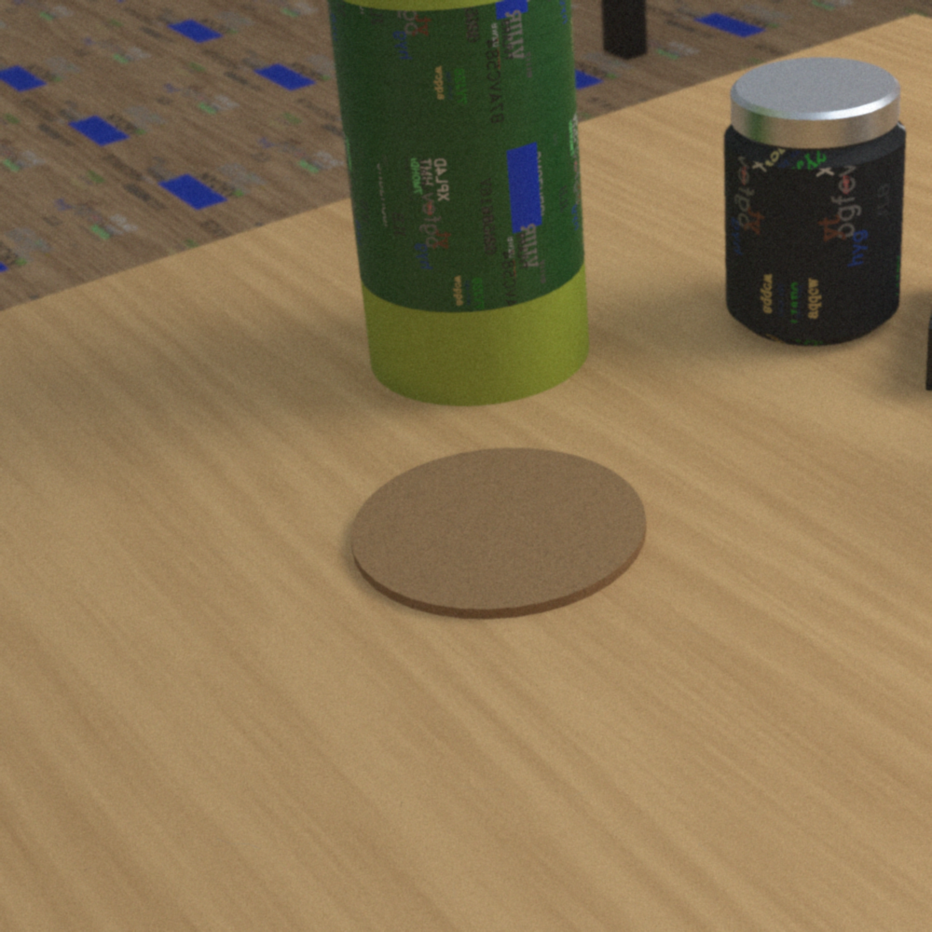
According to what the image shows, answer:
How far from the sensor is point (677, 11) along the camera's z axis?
10.868 ft

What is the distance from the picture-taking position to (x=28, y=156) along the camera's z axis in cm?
297.2

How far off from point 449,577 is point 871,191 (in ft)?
0.746

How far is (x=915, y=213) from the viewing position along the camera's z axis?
85.4 centimetres

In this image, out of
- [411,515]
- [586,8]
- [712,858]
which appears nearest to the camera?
[712,858]

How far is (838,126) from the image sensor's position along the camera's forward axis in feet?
2.317

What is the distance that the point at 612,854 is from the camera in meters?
0.520

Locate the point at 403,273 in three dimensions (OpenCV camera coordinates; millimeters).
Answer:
(-23, -71, 717)

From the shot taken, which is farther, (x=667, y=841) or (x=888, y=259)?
(x=888, y=259)

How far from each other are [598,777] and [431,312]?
0.231m

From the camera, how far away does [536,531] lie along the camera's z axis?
2.137 feet

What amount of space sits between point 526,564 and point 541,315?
0.128 metres

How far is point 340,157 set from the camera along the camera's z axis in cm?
286.1

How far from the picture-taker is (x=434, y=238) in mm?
703

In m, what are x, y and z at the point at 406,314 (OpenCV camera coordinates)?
(-0.022, -0.057, 0.726)

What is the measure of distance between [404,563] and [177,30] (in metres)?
2.962

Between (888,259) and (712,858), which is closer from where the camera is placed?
(712,858)
